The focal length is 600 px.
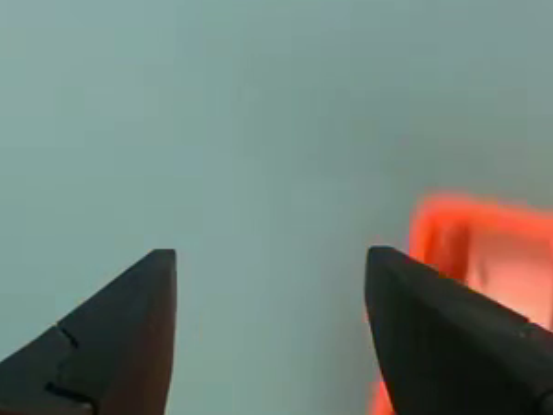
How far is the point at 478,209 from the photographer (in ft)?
0.82

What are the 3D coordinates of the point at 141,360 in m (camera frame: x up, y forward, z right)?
(-0.019, 0.075, -0.017)

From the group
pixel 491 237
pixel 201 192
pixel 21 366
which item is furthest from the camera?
pixel 201 192

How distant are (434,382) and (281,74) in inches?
7.32

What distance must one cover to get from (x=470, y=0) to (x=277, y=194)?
110 mm

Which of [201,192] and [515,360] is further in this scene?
[201,192]

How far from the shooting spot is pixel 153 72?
10.25 inches

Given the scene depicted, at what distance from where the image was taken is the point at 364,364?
276 mm

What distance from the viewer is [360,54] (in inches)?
9.63

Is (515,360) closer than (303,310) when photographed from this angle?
Yes

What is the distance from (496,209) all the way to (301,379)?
0.12 m

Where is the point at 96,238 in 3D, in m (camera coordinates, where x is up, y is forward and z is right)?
(-0.015, 0.284, -0.087)

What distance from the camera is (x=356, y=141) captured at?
0.830ft

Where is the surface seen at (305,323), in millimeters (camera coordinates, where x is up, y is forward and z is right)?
(-52, 276, 12)

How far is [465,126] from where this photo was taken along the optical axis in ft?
0.80

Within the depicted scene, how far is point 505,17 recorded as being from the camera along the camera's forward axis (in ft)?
0.76

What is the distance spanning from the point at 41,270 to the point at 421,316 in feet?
0.81

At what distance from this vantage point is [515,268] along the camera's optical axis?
0.731 ft

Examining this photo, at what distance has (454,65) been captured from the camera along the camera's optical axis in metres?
0.24

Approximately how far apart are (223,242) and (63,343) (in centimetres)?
20.5

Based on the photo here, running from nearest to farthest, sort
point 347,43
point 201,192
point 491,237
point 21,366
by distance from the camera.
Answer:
point 21,366 → point 491,237 → point 347,43 → point 201,192

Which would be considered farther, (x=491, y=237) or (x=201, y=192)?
(x=201, y=192)
